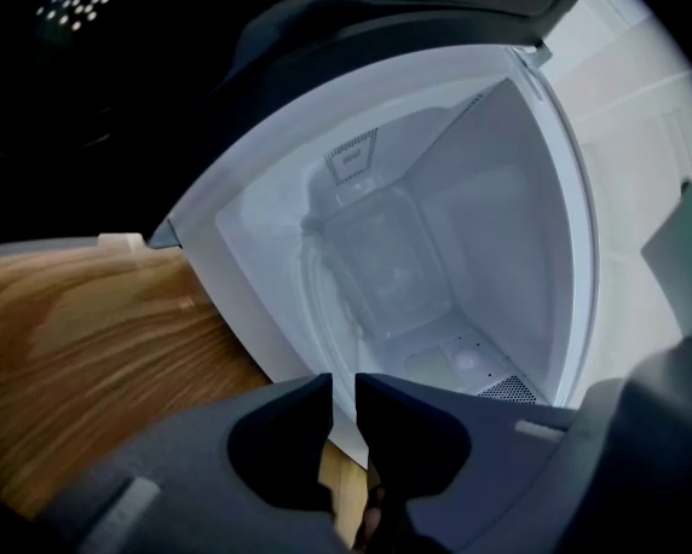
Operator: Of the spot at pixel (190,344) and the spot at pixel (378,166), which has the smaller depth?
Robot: the spot at pixel (190,344)
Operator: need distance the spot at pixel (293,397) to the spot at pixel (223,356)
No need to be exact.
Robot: about 0.05 m
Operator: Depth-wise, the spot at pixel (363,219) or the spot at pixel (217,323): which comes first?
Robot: the spot at pixel (217,323)
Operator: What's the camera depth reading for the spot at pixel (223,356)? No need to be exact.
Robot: about 0.09 m
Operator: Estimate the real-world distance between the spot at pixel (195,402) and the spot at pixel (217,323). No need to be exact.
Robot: about 0.05 m
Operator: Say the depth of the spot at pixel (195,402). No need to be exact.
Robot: about 0.06 m
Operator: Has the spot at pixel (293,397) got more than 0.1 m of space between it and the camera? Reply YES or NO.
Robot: NO
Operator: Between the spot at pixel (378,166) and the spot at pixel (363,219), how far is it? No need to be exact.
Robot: about 0.10 m
